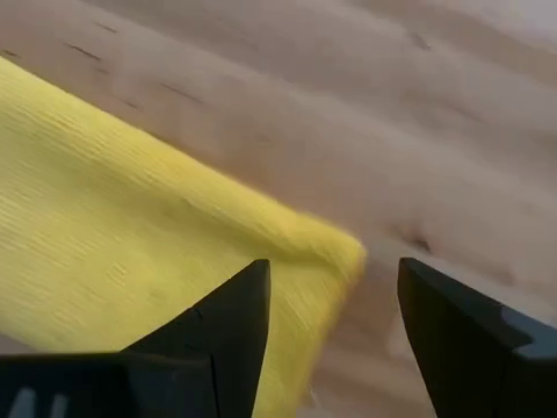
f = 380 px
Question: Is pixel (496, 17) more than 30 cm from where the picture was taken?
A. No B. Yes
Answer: A

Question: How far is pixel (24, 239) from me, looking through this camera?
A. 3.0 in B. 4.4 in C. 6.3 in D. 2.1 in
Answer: C

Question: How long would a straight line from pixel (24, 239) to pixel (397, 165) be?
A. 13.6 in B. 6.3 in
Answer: B

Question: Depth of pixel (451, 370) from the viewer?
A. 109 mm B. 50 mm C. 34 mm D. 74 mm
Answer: D

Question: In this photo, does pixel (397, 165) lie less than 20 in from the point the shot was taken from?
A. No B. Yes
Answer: B

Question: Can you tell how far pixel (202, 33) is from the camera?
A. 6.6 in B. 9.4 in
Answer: A

